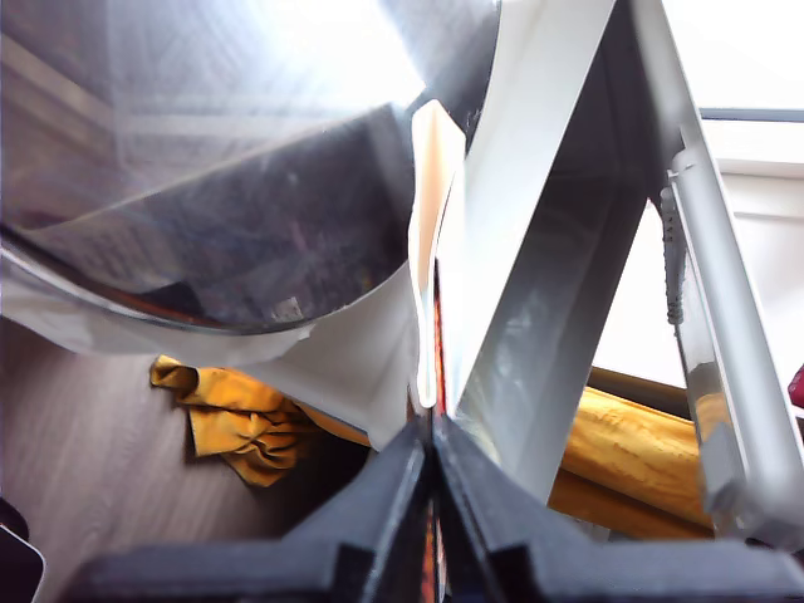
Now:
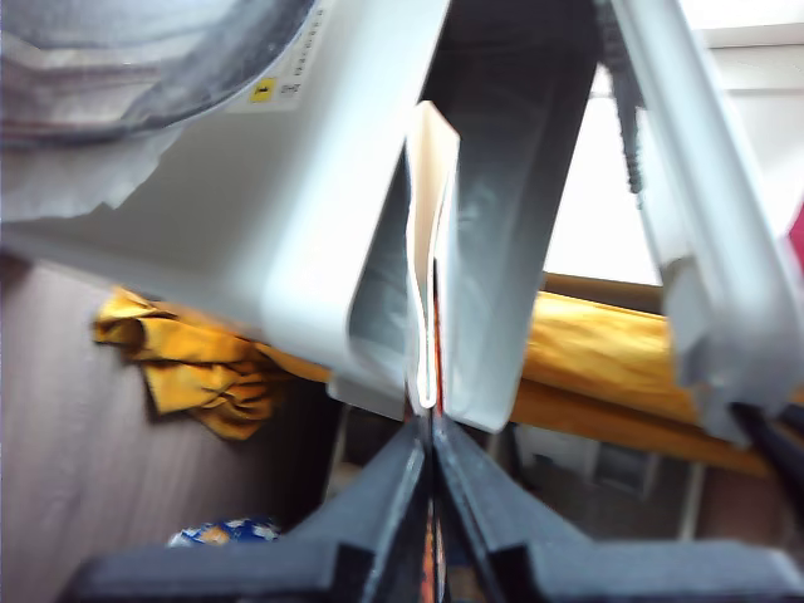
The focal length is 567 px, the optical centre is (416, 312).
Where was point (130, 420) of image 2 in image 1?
[168, 459]
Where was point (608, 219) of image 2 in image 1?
[639, 325]
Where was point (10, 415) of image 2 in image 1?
[67, 447]
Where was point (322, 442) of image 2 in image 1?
hidden
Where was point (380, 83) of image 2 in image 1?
[482, 263]
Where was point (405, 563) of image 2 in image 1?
on the gripper
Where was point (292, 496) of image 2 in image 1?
hidden
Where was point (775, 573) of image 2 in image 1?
on the gripper
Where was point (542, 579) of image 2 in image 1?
on the gripper
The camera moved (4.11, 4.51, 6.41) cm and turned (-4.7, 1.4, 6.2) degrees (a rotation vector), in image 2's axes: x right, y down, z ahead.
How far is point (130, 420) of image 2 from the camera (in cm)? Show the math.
In image 1: (168, 459)
Lens distortion: small
With the camera's turn undone = (168, 459) rotated by (4.7, -1.4, -6.2) degrees = (171, 438)
Shift in x = 171 − 130 = 41 px
Pixels from centre = 171 − 416 = -245 px
Depth = (focal length × move right − pixels from centre × move ahead) ÷ shift = (567 × 4.11 − (-245) × 6.41) ÷ 41 = (2330.37 − (-1570.45)) ÷ 41 = 3900.82 ÷ 41 = 95.1 cm
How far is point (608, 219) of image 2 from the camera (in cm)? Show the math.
In image 1: (639, 325)
Lens distortion: small
With the camera's turn undone = (639, 325) rotated by (4.7, -1.4, -6.2) degrees = (621, 255)
Shift in y = 255 − 219 = 36 px
Pixels from centre = 255 − 312 = -57 px
Depth = (focal length × move down − pixels from centre × move ahead) ÷ shift = (567 × 4.51 − (-57) × 6.41) ÷ 36 = (2557.17 − (-365.37)) ÷ 36 = 2922.54 ÷ 36 = 81.2 cm
